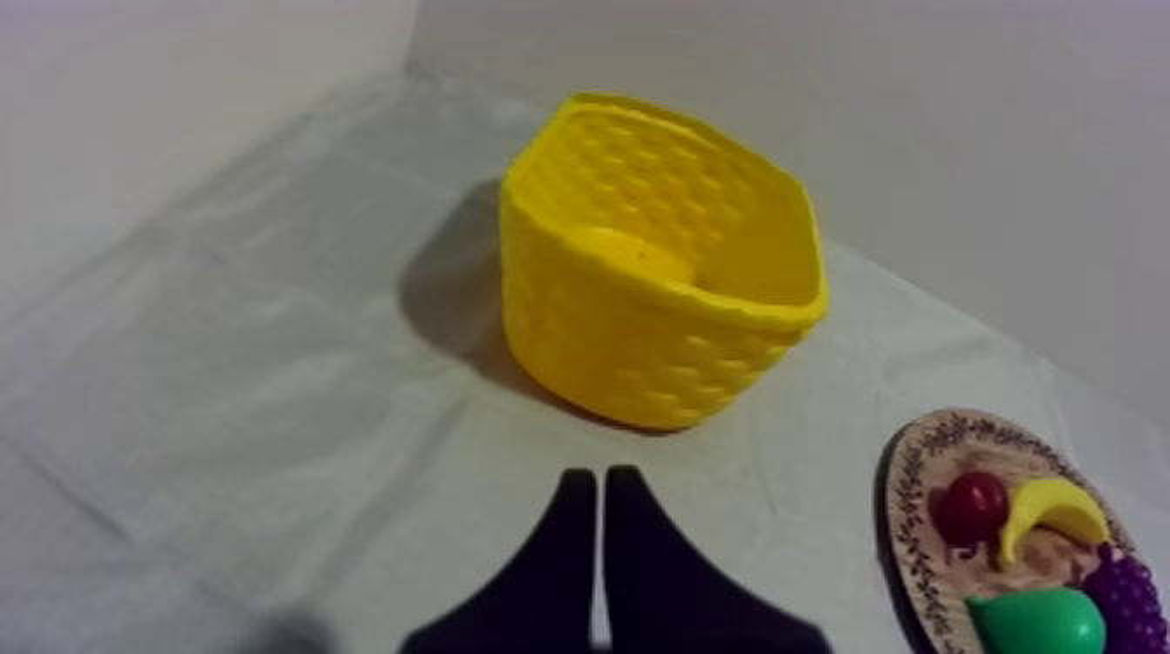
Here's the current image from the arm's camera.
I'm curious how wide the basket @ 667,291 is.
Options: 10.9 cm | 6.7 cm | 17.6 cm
17.6 cm

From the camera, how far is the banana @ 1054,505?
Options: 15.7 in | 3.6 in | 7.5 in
15.7 in

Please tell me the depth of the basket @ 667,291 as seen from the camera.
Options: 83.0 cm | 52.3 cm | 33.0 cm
33.0 cm

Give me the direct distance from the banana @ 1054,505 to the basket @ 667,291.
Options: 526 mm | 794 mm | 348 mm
348 mm

